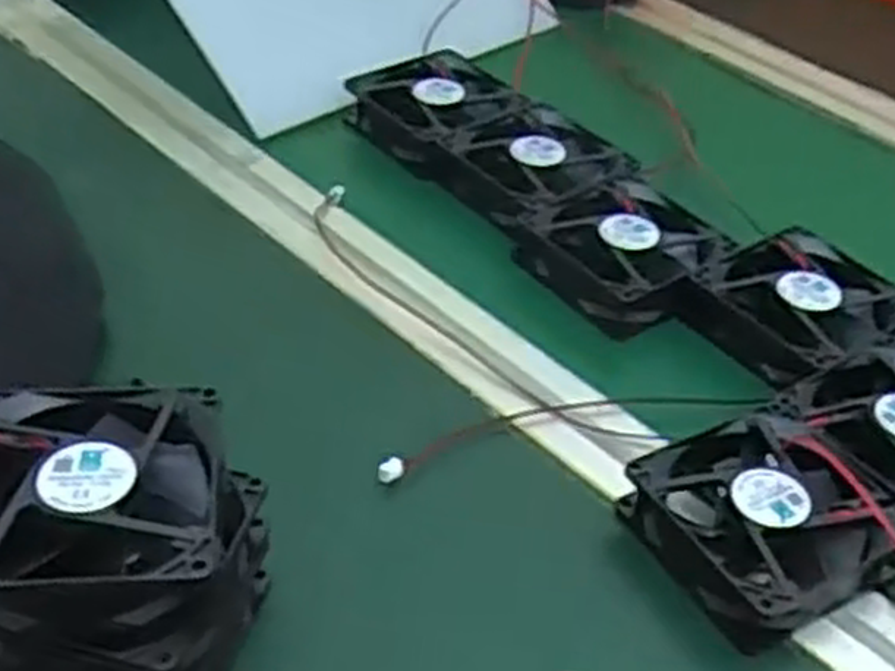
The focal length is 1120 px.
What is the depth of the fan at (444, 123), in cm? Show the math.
Endpoints: (373, 145), (472, 61)
Actual span ~ 7.4 cm
Span in the image = sqrt((472 - 373)**2 + (145 - 61)**2) = 130 px
Depth = focal length * actual span / span in the image = 1120 * 7.4 / 130 = 63.8 cm
